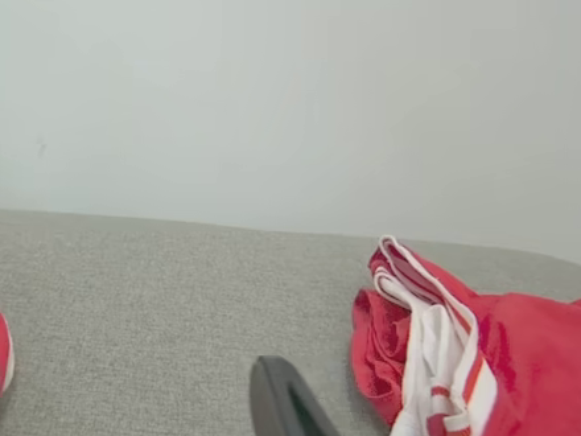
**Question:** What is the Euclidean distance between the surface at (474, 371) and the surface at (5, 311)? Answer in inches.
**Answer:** 8.2

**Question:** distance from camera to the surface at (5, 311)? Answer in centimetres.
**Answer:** 29.6

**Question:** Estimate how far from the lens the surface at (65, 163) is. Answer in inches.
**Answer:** 24.4

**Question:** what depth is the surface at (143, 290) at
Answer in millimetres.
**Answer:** 345

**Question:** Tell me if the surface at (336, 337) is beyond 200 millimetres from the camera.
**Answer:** Yes

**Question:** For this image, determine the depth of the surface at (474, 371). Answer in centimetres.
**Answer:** 25.6

